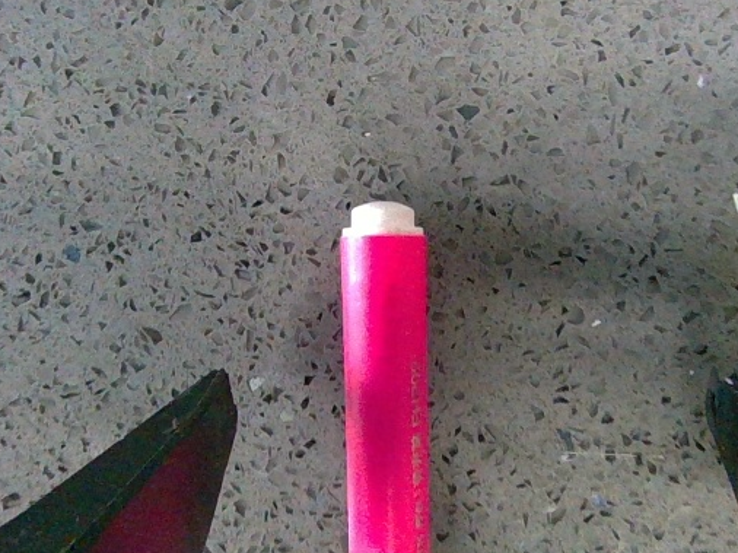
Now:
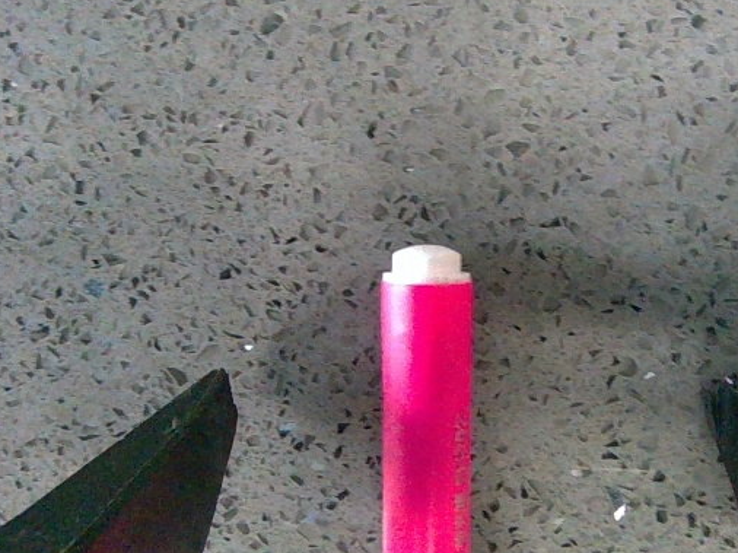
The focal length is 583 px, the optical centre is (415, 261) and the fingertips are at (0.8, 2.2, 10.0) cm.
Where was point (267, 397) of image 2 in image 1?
[237, 352]
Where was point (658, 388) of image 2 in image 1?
[604, 335]
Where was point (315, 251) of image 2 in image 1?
[280, 213]
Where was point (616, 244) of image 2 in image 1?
[562, 200]
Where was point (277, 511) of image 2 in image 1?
[249, 461]
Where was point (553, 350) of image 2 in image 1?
[505, 301]
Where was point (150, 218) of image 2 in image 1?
[124, 185]
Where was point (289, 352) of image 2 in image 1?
[257, 309]
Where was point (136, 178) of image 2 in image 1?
[110, 148]
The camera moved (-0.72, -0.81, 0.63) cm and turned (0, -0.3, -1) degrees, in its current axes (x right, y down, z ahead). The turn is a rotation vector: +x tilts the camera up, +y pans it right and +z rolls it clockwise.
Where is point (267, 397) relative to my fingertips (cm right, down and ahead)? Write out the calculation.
Same point in image 1: (237, 352)
Lens distortion: small
Corrected for the turn = (237, 352) rotated by (0, 0.3, 1) degrees = (239, 349)
Disparity in y = 349 - 397 = -48 px
Pixels from centre = 349 - 261 = 88 px
Depth = (focal length · move down - pixels from centre · move ahead) / disparity = (583 · (-0.81) - 88 · 0.63) / (-48) = (-472.23 - 55.44) / (-48) = -527.67 / (-48) = 11.0 cm
Right of the camera = (x - centre x) · depth / focal length = (267 - 415) · 11.0 / 583 = -2.8 cm
Down from the camera = (y - centre y) · depth / focal length = (397 - 261) · 11.0 / 583 = 2.6 cm
From the fingertips = (right, down, depth) - fingertips = (-2.8, 2.6, 11.0) - (0.8, 2.2, 10.0) = (-3.6, 0.4, 1.0) cm
Between the fingers? maybe
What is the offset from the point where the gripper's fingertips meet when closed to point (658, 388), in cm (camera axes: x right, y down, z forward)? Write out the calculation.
Same point in image 1: (604, 335)
Lens distortion: small
Corrected for the turn = (604, 335) rotated by (0, 0.3, 1) degrees = (606, 338)
Disparity in x = 606 - 658 = -52 px
Pixels from centre = 606 - 415 = 191 px
Depth = (focal length · move right - pixels from centre · move ahead) / disparity = (583 · (-0.72) - 191 · 0.63) / (-52) = (-419.76 - 120.33) / (-52) = -540.09 / (-52) = 10.4 cm
Right of the camera = (x - centre x) · depth / focal length = (658 - 415) · 10.4 / 583 = 4.3 cm
Down from the camera = (y - centre y) · depth / focal length = (388 - 261) · 10.4 / 583 = 2.3 cm
From the fingertips = (right, down, depth) - fingertips = (4.3, 2.3, 10.4) - (0.8, 2.2, 10.0) = (3.5, 0.1, 0.4) cm
Between the fingers? maybe
